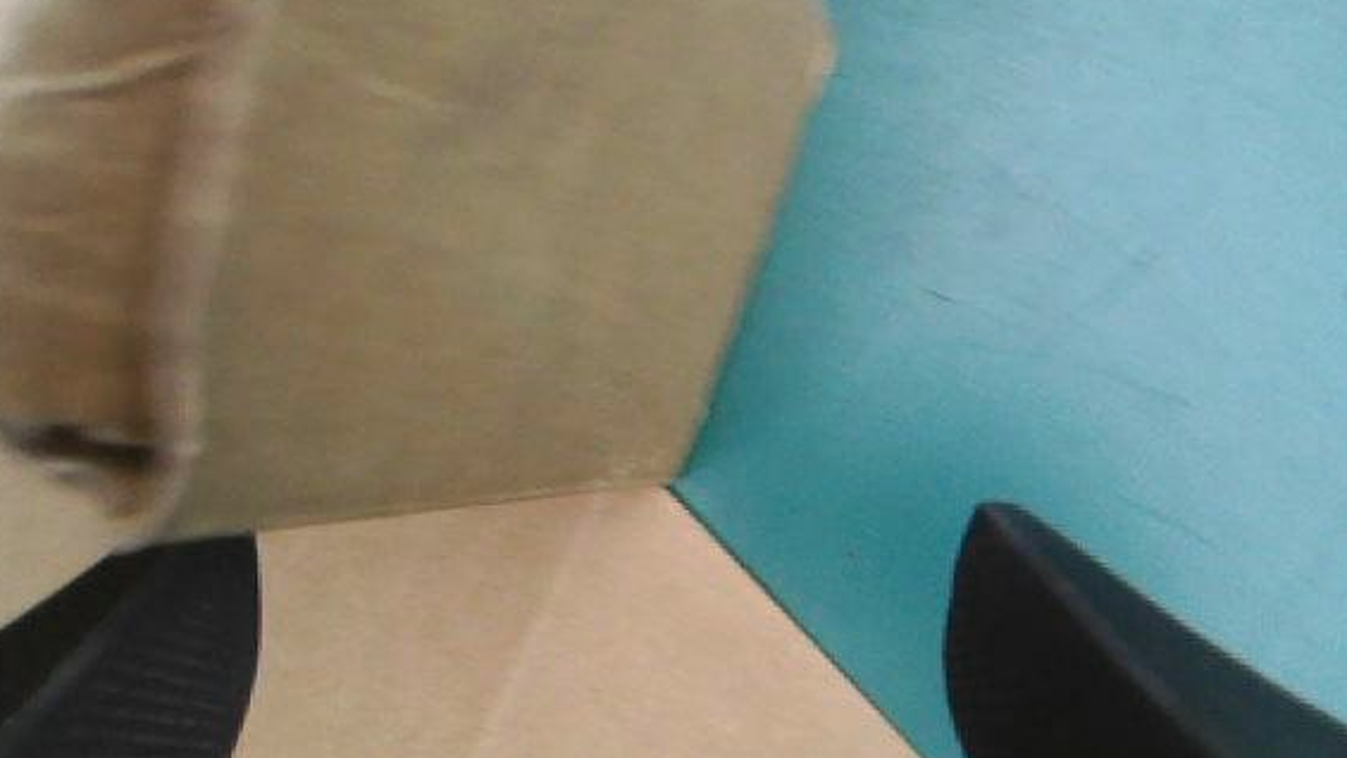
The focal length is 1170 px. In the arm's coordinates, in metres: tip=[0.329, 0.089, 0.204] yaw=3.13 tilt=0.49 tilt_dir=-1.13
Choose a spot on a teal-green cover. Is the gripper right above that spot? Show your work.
Teal-green cover: at (1057, 289)
Going straight down, the gripper lands at: (733, 472)
Error right in the picture ≈ 0.064 m
Error up in the picture ≈ 0.039 m
Picture right, in the arm's axes = (cos(yaw), sin(yaw)) = (cos(3.13), sin(3.13)) = (-1.000, 0.012)
Picture up, in the arm's axes = (-sin(yaw), cos(yaw)) = (-0.012, -1.000)
Move = error right × picture right + error up × picture up = 0.064 × (-1.000, 0.012) + 0.039 × (-0.012, -1.000) = (-0.064, -0.038) m
New position = tip + move = (0.329, 0.089) + (-0.064, -0.038) = (0.265, 0.051) m
Length of the move = √((-0.064)² + (-0.038)²) = 0.074 m
Lined up (within 0.02 m)? 0.074 ≥ 0.02, so no
